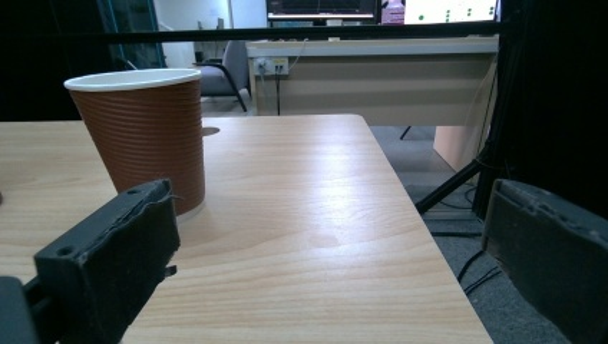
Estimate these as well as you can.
Checking the single brown cup at x=144, y=132 against the surface at x=66, y=227, the farther from the camera turns out to be the surface at x=66, y=227.
Checking the surface at x=300, y=307 against the surface at x=519, y=125, the farther from the camera turns out to be the surface at x=519, y=125.
Checking the surface at x=17, y=19 against the surface at x=63, y=294, the farther from the camera turns out to be the surface at x=17, y=19.
Checking the surface at x=409, y=231 against the surface at x=549, y=65, the farther from the camera turns out to be the surface at x=549, y=65.
Taking depth into account, the single brown cup at x=144, y=132 and the surface at x=300, y=307 are fifteen centimetres apart.
The distance separating the surface at x=63, y=294 and the surface at x=549, y=65 is roughly one hundred forty-four centimetres.
The surface at x=519, y=125 and the surface at x=66, y=227 are one hundred thirty-nine centimetres apart.
